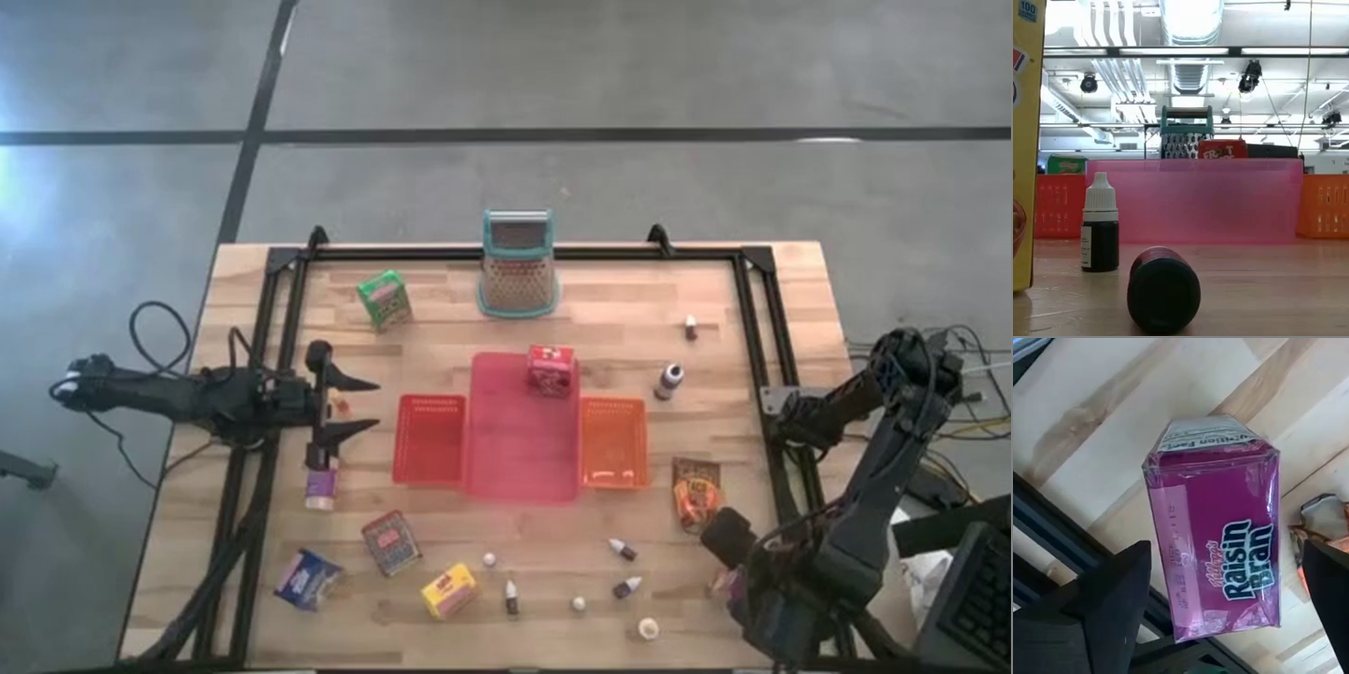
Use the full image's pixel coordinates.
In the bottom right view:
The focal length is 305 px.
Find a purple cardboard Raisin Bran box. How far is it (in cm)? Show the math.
Pixel: (1216, 530)
Edges: (1156, 534), (1278, 515)
Size in pixels = sqrt((1278 - 1156)**2 + (534 - 515)**2) = 123 px
True size ~ 3.9 cm
Depth = focal length * true size / size in pixels = 305 * 3.9 / 123 = 9.7 cm
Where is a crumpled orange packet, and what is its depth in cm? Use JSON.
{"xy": [1345, 539], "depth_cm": 20.2}
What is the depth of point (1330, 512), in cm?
21.5
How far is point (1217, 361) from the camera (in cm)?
19.2
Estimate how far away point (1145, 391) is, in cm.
19.7
